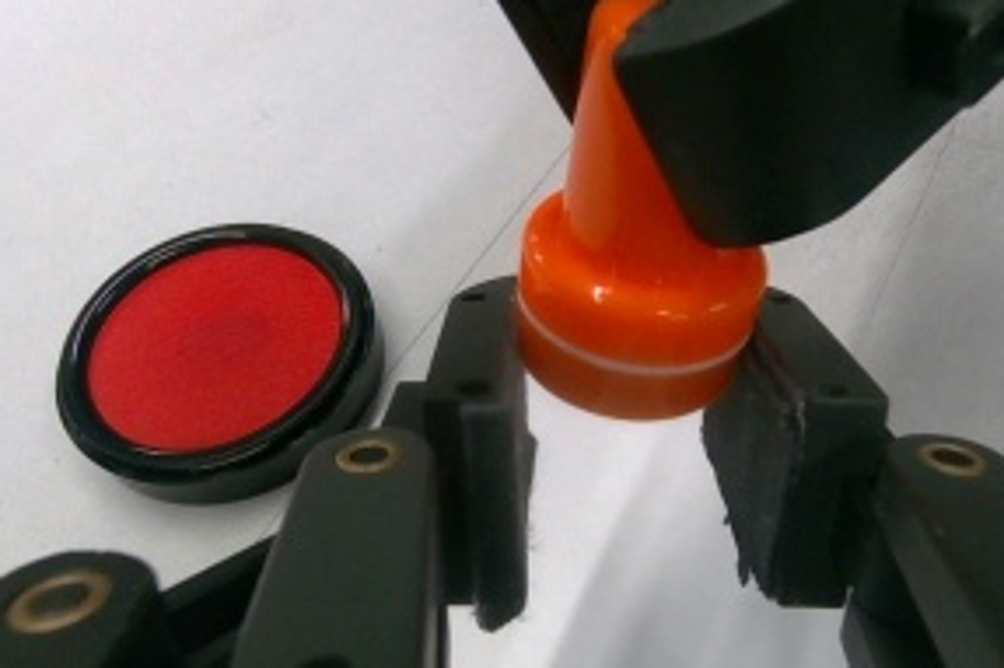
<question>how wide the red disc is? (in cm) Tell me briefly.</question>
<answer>Something like 5.4 cm.</answer>
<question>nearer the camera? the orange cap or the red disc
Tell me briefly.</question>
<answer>The orange cap is closest.</answer>
